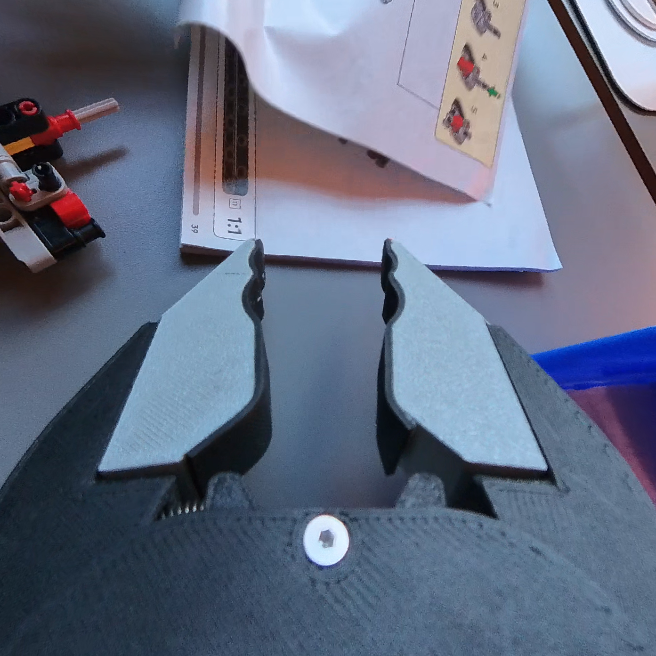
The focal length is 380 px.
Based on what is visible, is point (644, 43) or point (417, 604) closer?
point (417, 604)

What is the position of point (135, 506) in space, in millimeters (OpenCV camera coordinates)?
(-29, 26, 61)

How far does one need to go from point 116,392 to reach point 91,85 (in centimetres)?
14.4

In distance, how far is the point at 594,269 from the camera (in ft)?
0.741

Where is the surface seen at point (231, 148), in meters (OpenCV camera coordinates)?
(-0.043, -0.080, 0.158)

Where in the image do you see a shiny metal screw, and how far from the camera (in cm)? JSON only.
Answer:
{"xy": [326, 546], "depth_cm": 5.7}

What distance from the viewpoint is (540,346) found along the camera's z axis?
0.653 feet

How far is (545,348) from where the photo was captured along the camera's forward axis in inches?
7.86

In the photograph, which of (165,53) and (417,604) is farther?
(165,53)

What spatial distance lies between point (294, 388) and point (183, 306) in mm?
66

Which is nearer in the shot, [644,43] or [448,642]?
[448,642]

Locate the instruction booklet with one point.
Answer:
(386, 233)

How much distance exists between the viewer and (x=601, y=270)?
0.746 feet

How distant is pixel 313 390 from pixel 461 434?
0.089m

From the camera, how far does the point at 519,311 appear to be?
7.83 inches

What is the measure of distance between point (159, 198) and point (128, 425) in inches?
4.25

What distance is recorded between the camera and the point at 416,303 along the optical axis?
3.96 inches

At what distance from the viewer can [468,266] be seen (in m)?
0.191

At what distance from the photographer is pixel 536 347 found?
198 millimetres
